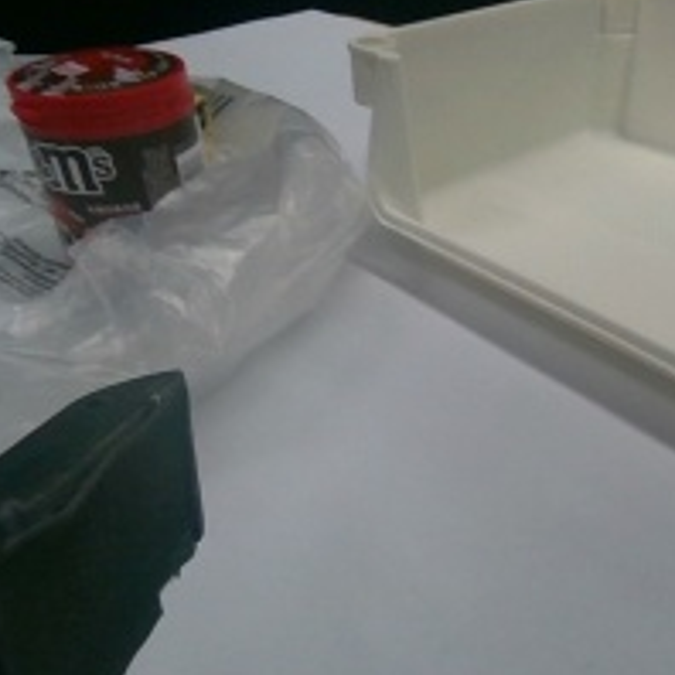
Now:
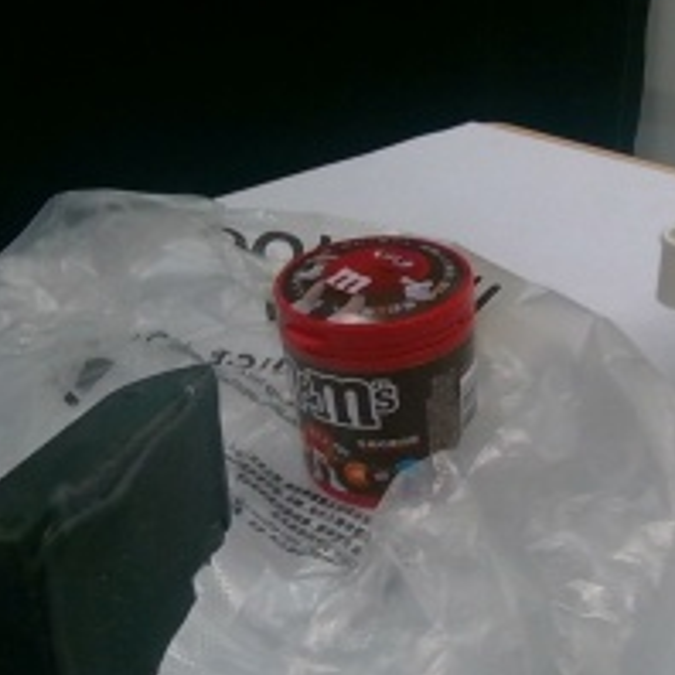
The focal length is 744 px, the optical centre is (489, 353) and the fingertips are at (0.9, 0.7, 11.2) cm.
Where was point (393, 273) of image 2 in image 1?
[110, 64]
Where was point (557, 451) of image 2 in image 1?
[228, 195]
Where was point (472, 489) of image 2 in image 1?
[152, 222]
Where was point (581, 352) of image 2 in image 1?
[273, 134]
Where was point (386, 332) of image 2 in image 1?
[92, 103]
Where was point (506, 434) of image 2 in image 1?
[191, 186]
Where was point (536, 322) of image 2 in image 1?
[253, 120]
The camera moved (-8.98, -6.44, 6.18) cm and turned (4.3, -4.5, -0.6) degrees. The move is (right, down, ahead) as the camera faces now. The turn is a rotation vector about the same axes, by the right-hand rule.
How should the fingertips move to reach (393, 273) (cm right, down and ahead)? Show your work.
In image 1: (110, 64)
Lens distortion: small
With the camera's turn undone = (110, 64) rotated by (-4.3, 4.5, 0.6) degrees = (192, 132)
Disparity in x = 192 - 393 = -201 px
Pixels from centre = 192 - 489 = -297 px
Depth = (focal length * move right - pixels from centre * move ahead) / disparity = (744 * (-8.98) - (-297) * 6.18) / (-201) = (-6681.12 - (-1835.46)) / (-201) = -4845.66 / (-201) = 24.1 cm
Right of the camera = (x - centre x) * depth / focal length = (393 - 489) * 24.1 / 744 = -3.1 cm
Down from the camera = (y - centre y) * depth / focal length = (273 - 353) * 24.1 / 744 = -2.6 cm
Offset = (right, down, depth) - fingertips = (-3.1, -2.6, 24.1) - (0.9, 0.7, 11.2) = (-4.0, -3.3, 12.9) cm
Between the fingers? no
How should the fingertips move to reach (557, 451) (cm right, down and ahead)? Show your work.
In image 1: (228, 195)
Lens distortion: small
With the camera's turn undone = (228, 195) rotated by (-4.3, 4.5, 0.6) degrees = (296, 253)
Disparity in x = 296 - 557 = -261 px
Pixels from centre = 296 - 489 = -193 px
Depth = (focal length * move right - pixels from centre * move ahead) / disparity = (744 * (-8.98) - (-193) * 6.18) / (-261) = (-6681.12 - (-1192.74)) / (-261) = -5488.38 / (-261) = 21.0 cm
Right of the camera = (x - centre x) * depth / focal length = (557 - 489) * 21.0 / 744 = 1.9 cm
Down from the camera = (y - centre y) * depth / focal length = (451 - 353) * 21.0 / 744 = 2.8 cm
Offset = (right, down, depth) - fingertips = (1.9, 2.8, 21.0) - (0.9, 0.7, 11.2) = (1.0, 2.1, 9.8) cm
Between the fingers? no
